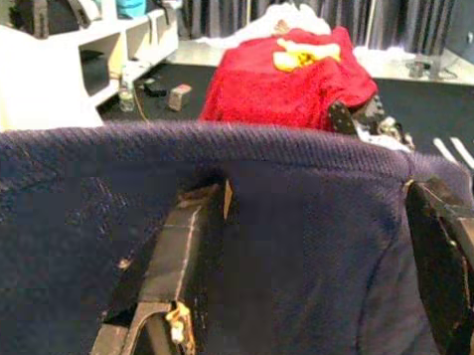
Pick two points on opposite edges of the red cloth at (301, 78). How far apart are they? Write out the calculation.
True span ≈ 52.5 cm
Edge pixels: (214, 78), (370, 78)
Span in pixels = 370 - 214 = 156 px
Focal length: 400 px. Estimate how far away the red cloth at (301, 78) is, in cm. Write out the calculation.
Depth = focal length × true span / span in pixels = 400 × 52.5 / 156 = 134.6 cm
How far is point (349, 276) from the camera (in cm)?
12.0
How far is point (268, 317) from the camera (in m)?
0.124
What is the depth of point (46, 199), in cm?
9.0
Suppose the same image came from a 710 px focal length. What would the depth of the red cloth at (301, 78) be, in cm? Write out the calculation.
Depth = focal length × true span / span in pixels = 710 × 52.5 / 156 = 238.9 cm
